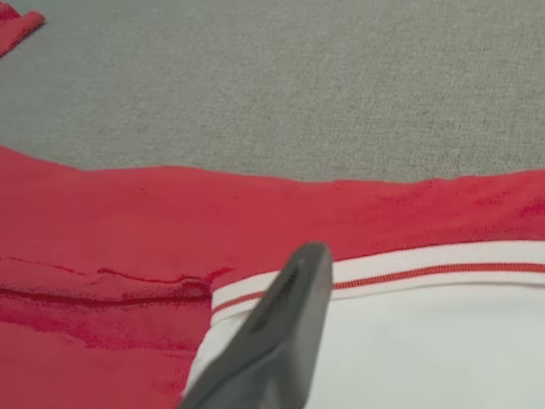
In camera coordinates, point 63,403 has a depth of 9.9 inches.
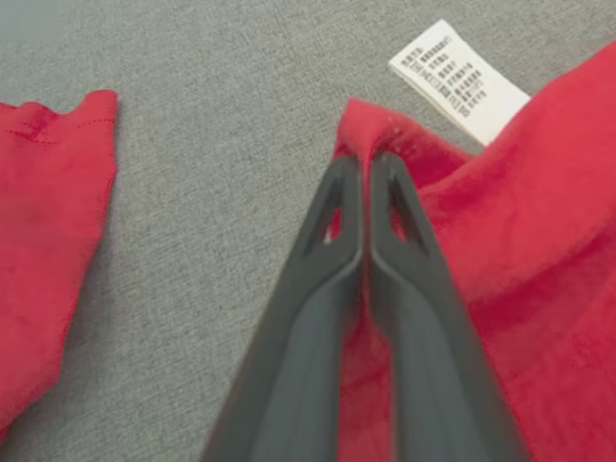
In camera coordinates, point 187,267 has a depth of 8.2 inches.
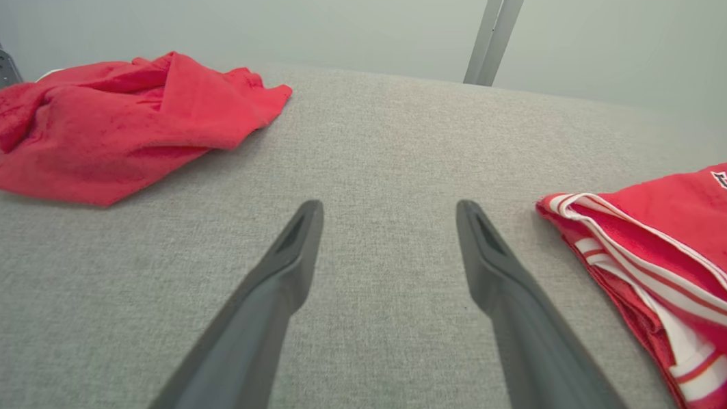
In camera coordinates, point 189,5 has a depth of 24.7 inches.
